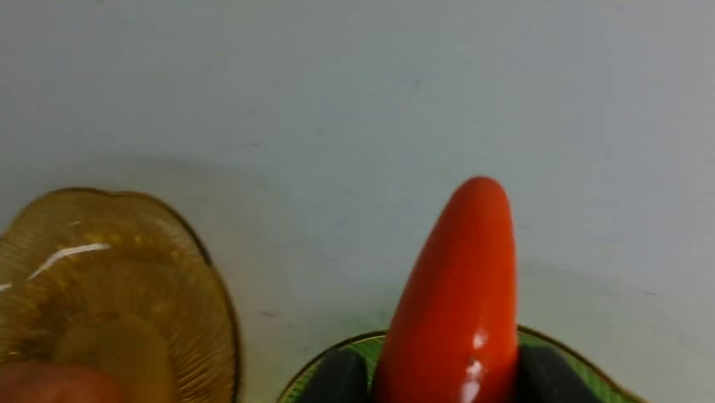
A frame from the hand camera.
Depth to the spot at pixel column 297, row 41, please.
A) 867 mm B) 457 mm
B
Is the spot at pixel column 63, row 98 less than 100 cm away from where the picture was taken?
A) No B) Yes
B
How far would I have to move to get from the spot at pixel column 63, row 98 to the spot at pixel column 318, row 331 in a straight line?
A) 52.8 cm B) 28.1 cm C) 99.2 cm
B
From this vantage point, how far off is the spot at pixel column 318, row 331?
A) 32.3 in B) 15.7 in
B
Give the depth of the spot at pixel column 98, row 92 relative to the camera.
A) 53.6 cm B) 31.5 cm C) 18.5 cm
A
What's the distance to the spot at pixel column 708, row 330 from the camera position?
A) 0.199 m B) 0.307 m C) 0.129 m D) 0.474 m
B
